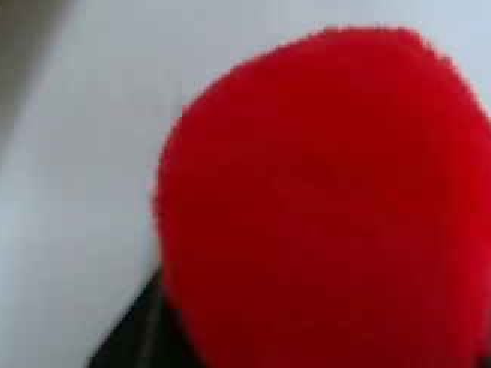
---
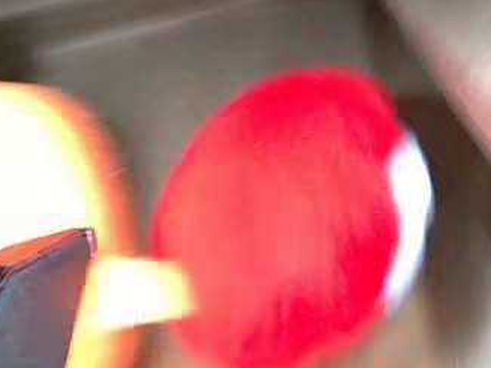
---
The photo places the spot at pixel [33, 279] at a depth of 0.083m.
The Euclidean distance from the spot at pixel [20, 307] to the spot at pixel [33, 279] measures 0.005m.
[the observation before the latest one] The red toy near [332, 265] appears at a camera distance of 0.059m.
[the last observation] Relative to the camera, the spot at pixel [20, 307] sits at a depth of 0.078m.
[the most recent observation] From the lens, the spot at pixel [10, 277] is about 0.077m away.
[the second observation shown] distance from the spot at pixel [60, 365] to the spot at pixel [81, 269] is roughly 0.018m
